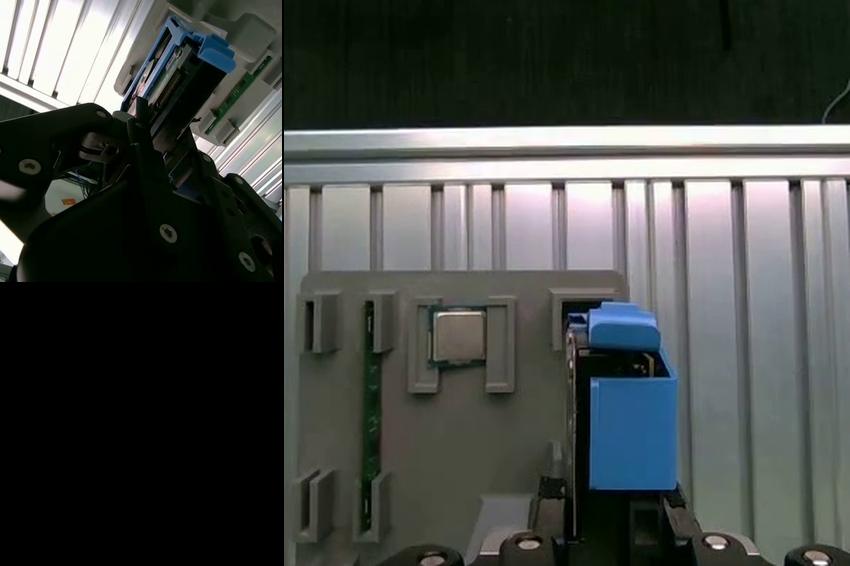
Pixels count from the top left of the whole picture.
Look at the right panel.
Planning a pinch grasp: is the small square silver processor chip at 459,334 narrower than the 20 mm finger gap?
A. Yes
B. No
B

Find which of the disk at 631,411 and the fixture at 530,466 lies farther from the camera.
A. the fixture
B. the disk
A

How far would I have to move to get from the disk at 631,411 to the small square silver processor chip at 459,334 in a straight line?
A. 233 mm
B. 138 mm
A

